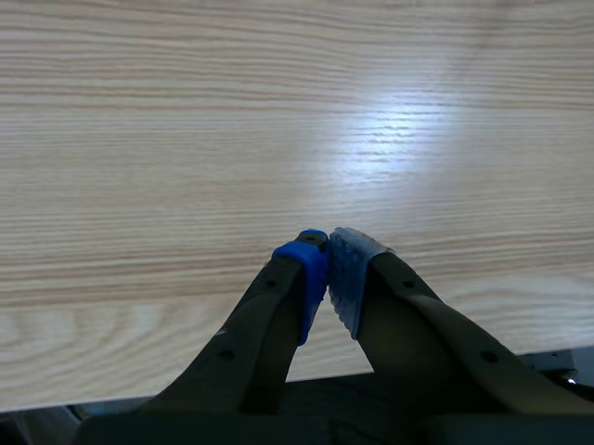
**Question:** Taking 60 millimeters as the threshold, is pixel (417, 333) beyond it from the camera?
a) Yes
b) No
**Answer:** a)

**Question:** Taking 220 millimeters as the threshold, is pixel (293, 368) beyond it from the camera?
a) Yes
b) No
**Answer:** b)

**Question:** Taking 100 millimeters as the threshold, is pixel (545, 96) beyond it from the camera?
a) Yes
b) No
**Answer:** a)

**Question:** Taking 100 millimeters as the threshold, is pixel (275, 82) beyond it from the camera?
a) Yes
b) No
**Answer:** a)

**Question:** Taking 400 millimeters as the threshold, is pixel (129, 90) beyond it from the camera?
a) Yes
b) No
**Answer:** b)

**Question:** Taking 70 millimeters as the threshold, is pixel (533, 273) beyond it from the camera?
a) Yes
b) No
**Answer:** a)

